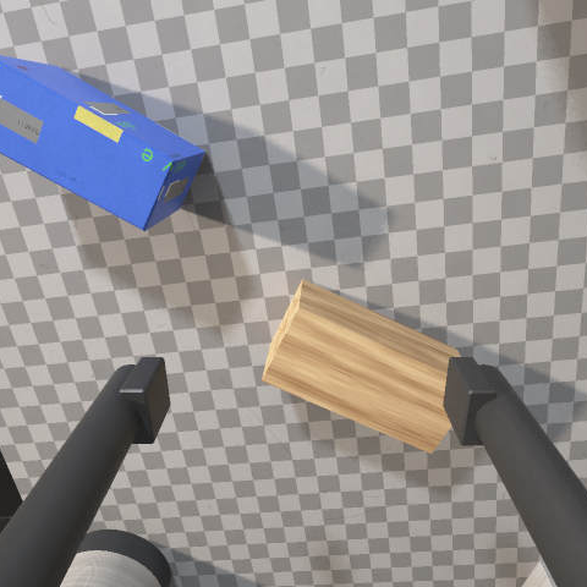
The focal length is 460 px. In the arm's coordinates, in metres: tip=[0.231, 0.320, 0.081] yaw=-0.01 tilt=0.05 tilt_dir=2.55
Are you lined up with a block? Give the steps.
Block: pixel (361, 366)
Where the gripper would land: (313, 269)
Gap right in the image ≈ 0.020 m
Gap up in the image ≈ -0.031 m
Image right, in the arm's axes = (cos(yaw), sin(yaw)) = (cos(-0.01), sin(-0.01)) = (1.000, -0.010)
Image up, in the arm's axes = (-sin(yaw), cos(yaw)) = (0.010, 1.000)
Move = gap right × image right + gap up × image up = 0.020 × (1.000, -0.010) + (-0.031) × (0.010, 1.000) = (0.020, -0.031) m
Target = tip + move = (0.231, 0.320) + (0.020, -0.031) = (0.251, 0.289) m
Distance to move = √(0.020² + (-0.031)²) = 0.037 m
Lined up (within 0.02 m)? 0.037 ≥ 0.02, so no
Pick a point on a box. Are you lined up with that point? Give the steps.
Box: pixel (82, 140)
Where the gripper would land: (313, 269)
Gap right in the image ≈ -0.079 m
Gap up in the image ≈ 0.060 m
Image right, in the arm's axes = (cos(yaw), sin(yaw)) = (cos(-0.01), sin(-0.01)) = (1.000, -0.010)
Image up, in the arm's axes = (-sin(yaw), cos(yaw)) = (0.010, 1.000)
Move = gap right × image right + gap up × image up = -0.079 × (1.000, -0.010) + 0.060 × (0.010, 1.000) = (-0.078, 0.061) m
Target = tip + move = (0.231, 0.320) + (-0.078, 0.061) = (0.153, 0.381) m
Distance to move = √((-0.078)² + 0.061²) = 0.099 m
Lined up (within 0.02 m)? 0.099 ≥ 0.02, so no
